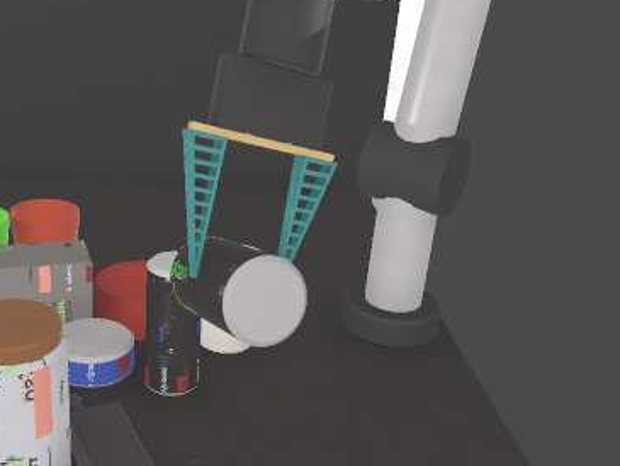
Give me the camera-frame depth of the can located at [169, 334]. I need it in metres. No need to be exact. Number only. 0.75
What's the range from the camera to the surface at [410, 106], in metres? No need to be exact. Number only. 0.86
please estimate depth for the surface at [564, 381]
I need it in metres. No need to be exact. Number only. 0.94
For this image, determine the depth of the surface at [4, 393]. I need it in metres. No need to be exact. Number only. 0.57
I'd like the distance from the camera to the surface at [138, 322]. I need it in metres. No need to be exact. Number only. 0.87
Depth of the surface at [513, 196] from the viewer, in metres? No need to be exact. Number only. 1.10
